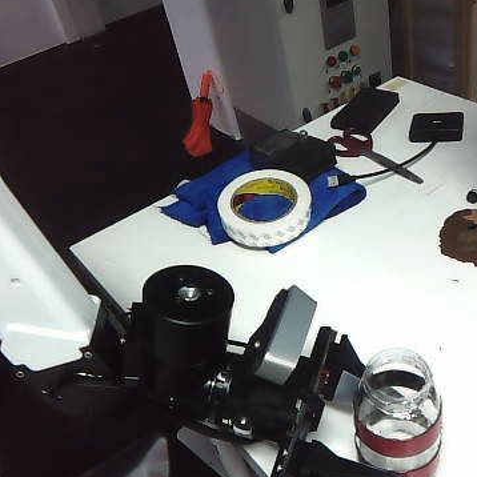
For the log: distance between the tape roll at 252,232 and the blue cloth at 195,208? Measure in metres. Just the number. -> 0.134
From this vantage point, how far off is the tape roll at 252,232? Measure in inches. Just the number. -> 27.9
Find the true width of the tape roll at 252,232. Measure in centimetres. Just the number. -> 11.2
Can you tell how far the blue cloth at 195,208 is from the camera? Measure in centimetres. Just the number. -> 80.2
